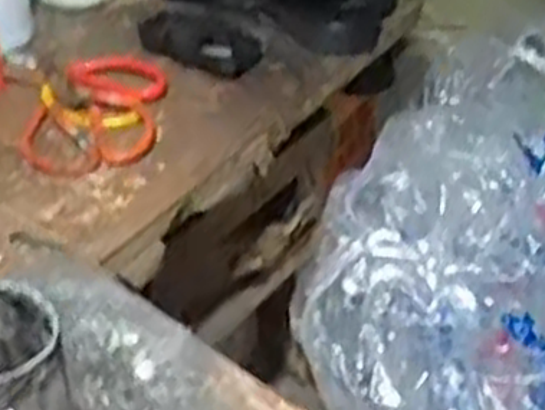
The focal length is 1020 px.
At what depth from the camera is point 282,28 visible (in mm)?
1085

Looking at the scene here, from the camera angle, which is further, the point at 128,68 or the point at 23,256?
the point at 128,68

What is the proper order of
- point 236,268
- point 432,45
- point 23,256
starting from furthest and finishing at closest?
point 432,45
point 236,268
point 23,256

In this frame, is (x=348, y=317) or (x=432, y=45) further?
(x=432, y=45)

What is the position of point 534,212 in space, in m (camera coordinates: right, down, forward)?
(0.282, 0.007, 1.082)

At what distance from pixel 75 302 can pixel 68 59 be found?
0.389m

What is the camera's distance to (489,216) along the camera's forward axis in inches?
43.60

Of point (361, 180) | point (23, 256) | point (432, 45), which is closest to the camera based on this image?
point (23, 256)

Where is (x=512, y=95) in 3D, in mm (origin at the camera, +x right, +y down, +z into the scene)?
(291, -132, 1232)

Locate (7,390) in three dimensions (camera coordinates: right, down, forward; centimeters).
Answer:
(-12.1, 8.5, 47.4)

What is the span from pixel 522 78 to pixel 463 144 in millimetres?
152

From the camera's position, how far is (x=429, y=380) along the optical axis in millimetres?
1108

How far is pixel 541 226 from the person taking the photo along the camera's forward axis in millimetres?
1082

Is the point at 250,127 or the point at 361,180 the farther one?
the point at 361,180

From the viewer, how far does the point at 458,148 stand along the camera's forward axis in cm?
113.8

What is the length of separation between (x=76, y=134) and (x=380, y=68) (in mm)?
532

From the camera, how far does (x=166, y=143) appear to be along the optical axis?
891mm

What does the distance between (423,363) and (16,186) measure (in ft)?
1.622

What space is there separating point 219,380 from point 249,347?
2.418ft

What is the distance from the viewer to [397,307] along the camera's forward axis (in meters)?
1.093

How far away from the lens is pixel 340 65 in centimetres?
104.4

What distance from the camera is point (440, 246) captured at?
42.58 inches

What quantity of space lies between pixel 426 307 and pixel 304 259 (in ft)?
0.514
